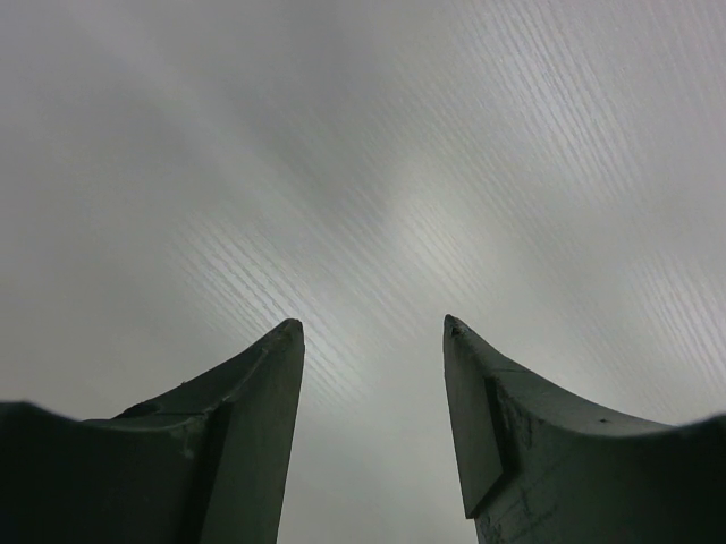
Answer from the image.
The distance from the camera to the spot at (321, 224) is 8.0 in.
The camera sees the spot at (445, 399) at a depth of 9.9 in.
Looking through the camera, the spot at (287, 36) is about 6.8 in away.
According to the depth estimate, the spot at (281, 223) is 8.0 in from the camera.
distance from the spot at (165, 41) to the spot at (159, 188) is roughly 2.3 in
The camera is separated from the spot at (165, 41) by 6.7 in.
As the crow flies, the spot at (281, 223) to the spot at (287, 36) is 3.0 in.
